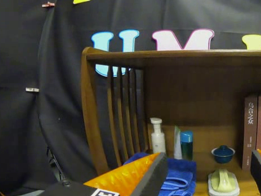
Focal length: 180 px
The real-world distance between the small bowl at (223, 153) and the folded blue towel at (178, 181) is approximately 22 centimetres.
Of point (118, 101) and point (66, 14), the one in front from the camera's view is point (118, 101).
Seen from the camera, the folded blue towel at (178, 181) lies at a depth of 38 centimetres.
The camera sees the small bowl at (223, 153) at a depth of 50 centimetres.
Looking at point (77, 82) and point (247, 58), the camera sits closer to point (247, 58).
